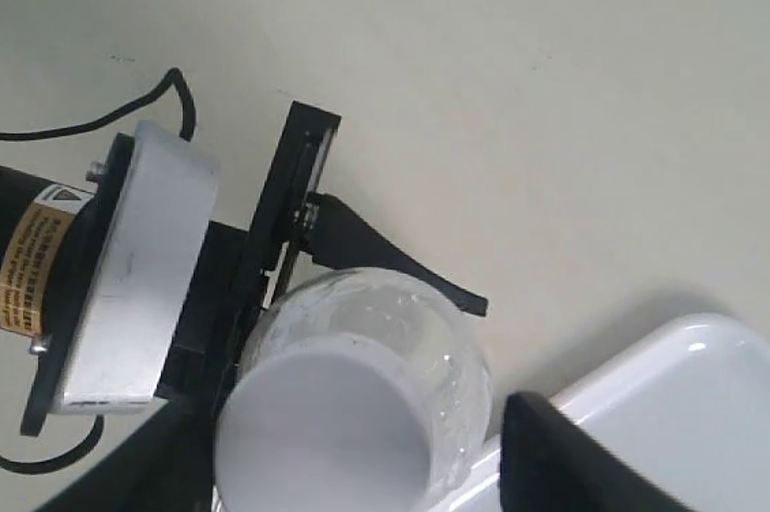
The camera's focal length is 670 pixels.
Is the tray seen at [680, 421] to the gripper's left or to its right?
right

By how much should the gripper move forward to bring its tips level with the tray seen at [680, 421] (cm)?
17.4

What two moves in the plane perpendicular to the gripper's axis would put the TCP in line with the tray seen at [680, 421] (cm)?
right by 15.8, down by 11.4

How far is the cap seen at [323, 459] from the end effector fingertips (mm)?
22

